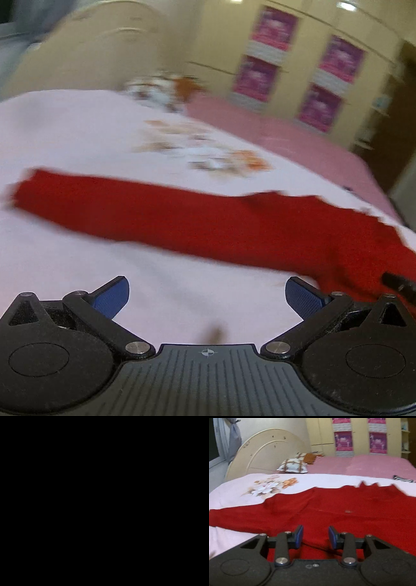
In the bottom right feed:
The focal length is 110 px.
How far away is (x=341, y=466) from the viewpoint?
138.0cm

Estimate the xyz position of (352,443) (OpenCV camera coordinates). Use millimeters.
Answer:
(804, -1209, 2061)

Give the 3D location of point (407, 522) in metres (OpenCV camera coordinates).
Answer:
(0.189, 0.040, 0.171)

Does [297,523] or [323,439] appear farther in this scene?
[323,439]

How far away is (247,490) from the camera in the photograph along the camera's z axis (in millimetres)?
444

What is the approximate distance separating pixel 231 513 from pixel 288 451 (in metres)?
1.67

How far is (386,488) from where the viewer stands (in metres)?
0.27

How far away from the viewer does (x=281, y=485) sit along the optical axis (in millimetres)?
424

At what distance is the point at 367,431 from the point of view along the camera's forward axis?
1.79m

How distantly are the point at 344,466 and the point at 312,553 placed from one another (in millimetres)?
1373

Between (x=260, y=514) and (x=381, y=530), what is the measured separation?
27.8cm

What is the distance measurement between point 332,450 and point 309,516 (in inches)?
94.73

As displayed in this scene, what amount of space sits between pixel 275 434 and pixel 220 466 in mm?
902

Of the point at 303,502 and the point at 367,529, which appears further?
the point at 303,502

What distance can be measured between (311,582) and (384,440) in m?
2.55

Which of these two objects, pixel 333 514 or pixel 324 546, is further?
pixel 333 514

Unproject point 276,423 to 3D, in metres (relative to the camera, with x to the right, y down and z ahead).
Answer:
(-0.569, -1.235, 1.443)

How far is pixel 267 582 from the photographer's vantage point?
42 millimetres

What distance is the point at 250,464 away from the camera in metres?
1.17

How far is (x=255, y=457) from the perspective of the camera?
1209 millimetres

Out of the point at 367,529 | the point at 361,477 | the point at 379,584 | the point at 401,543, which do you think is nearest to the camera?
the point at 379,584

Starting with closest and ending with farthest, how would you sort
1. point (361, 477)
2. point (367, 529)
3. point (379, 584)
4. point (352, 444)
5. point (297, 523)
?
point (379, 584)
point (367, 529)
point (297, 523)
point (361, 477)
point (352, 444)

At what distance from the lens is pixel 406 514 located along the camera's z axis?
0.611ft
